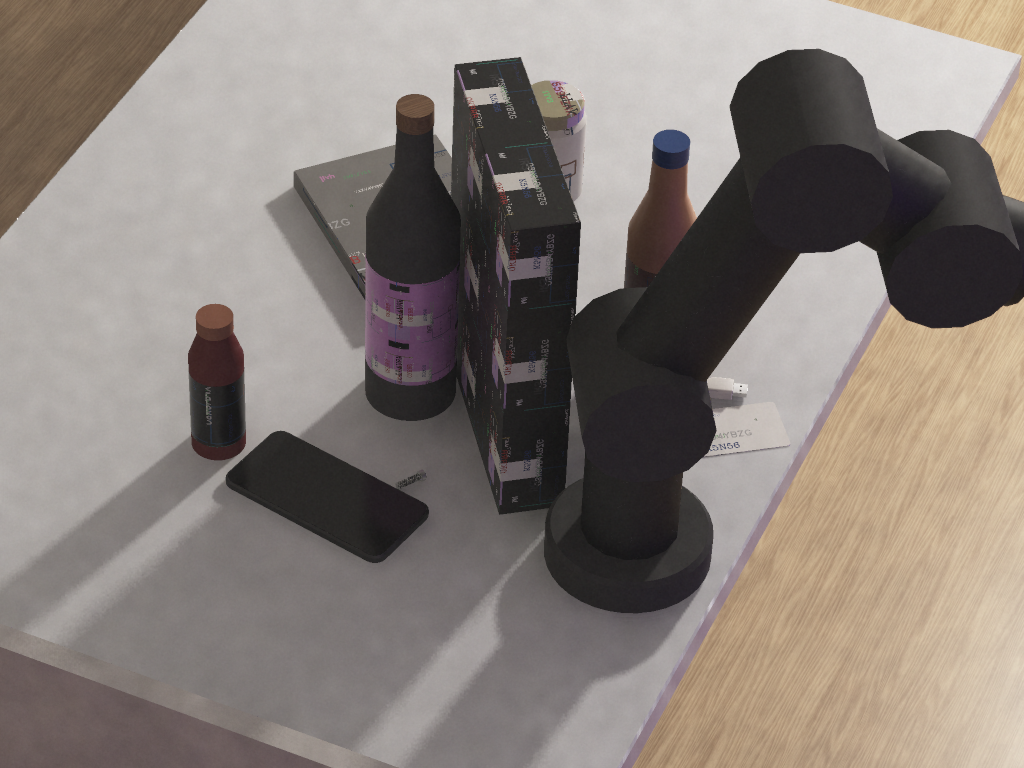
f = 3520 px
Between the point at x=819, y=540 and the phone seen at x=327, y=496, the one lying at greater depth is the point at x=819, y=540.
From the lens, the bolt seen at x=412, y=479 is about 285 cm away.
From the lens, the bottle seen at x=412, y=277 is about 281 cm away.
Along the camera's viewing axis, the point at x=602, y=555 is 276 cm out.
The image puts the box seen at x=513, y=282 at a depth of 267 cm.
